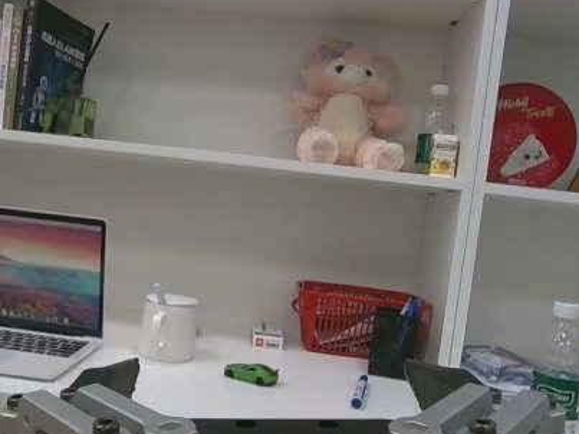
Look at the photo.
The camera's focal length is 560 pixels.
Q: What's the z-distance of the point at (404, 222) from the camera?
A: Roughly 1.219 metres
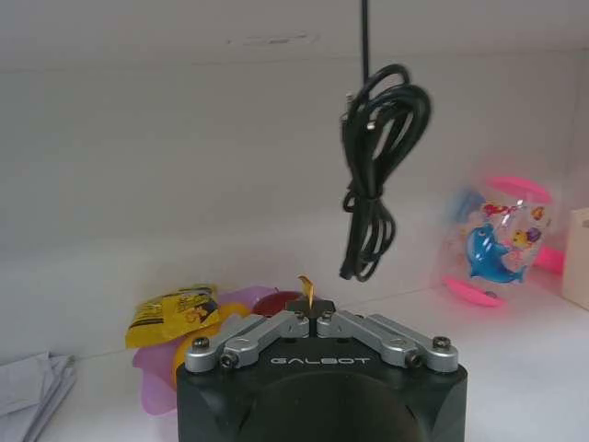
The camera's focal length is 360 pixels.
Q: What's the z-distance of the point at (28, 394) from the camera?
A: Roughly 0.360 metres
